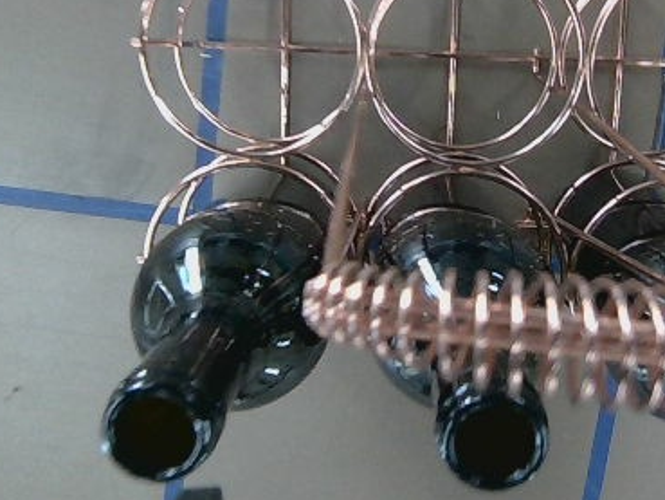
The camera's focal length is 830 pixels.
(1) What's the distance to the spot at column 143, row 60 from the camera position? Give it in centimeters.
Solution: It's roughly 40.8cm from the lens.
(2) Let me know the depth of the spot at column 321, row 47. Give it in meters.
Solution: I'd estimate 0.429m.
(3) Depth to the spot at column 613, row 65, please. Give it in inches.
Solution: The spot at column 613, row 65 sits about 16.6in away.
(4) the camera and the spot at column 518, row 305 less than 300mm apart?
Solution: Yes
